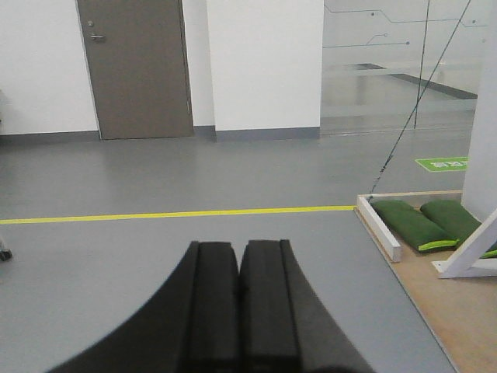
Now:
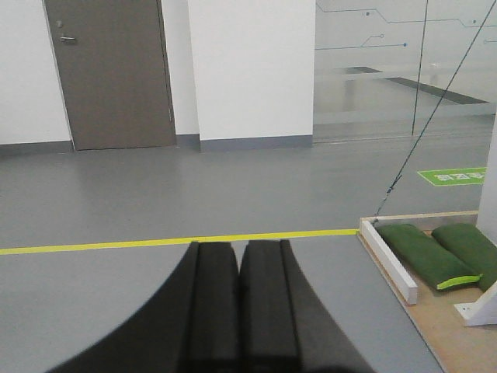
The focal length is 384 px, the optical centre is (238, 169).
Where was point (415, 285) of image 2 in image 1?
[399, 246]
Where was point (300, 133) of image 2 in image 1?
[308, 125]
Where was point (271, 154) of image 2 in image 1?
[281, 144]
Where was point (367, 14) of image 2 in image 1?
[372, 14]
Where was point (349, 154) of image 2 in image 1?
[354, 144]
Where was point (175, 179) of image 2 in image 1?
[193, 164]
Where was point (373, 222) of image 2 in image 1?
[368, 198]
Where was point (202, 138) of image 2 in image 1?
[217, 129]
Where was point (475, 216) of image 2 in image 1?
[460, 194]
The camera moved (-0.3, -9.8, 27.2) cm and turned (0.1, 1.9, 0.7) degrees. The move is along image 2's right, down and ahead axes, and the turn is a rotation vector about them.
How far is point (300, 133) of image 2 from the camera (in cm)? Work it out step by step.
Match in image 1: (308, 125)
Lens distortion: small
With the camera's turn undone = (308, 125) rotated by (-0.1, -1.9, -0.7) degrees = (294, 125)
Parallax in y = 125 - 133 = -8 px, too small to triangulate
Depth ≈ 324.6 cm
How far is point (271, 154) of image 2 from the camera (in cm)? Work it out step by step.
Match in image 1: (281, 144)
Lens distortion: small
With the camera's turn undone = (281, 144) rotated by (-0.1, -1.9, -0.7) degrees = (268, 144)
Parallax in y = 144 - 154 = -10 px
Pixels from centre = 144 - 169 = -25 px
Depth = (focal length · move down - pixels from centre · move ahead) / parallax = (384 · (-9.8) - (-25) · 27.2) / (-10) = (-3763.2 - (-680)) / (-10) = -3083.2 / (-10) = 308.3 cm
